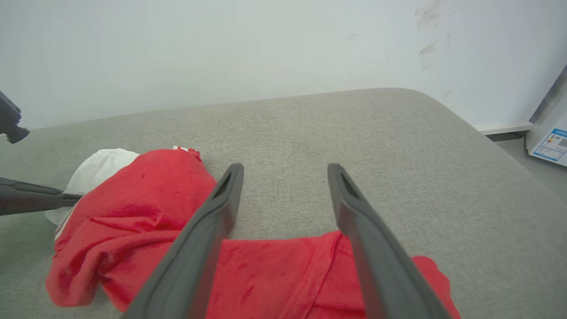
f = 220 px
farther of the pale wall near x=221, y=44 and the point at x=290, y=161	The pale wall near x=221, y=44
distant one of the point at x=467, y=245, the point at x=395, y=110	The point at x=395, y=110
nearer of the point at x=114, y=220 and the point at x=118, y=70	The point at x=114, y=220
the point at x=290, y=234 range from camera	0.209 meters
d(the point at x=467, y=245, the pale wall near x=221, y=44)	0.578 meters
camera-to-point at x=467, y=91 distance	0.643 meters
the point at x=118, y=70–the point at x=395, y=110 distance	0.653 meters
